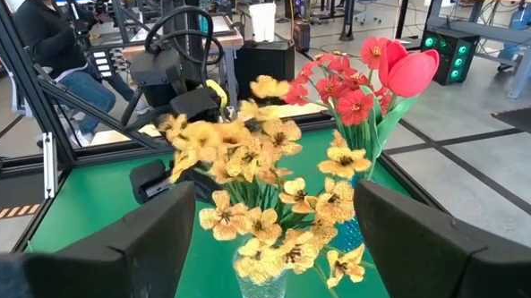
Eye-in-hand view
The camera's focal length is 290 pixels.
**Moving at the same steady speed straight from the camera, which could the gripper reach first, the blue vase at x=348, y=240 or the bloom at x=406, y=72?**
the bloom

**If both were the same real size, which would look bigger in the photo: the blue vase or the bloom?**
the bloom

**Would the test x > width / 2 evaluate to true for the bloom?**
yes

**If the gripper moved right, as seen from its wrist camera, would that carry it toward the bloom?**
yes

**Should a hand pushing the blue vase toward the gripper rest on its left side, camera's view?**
no

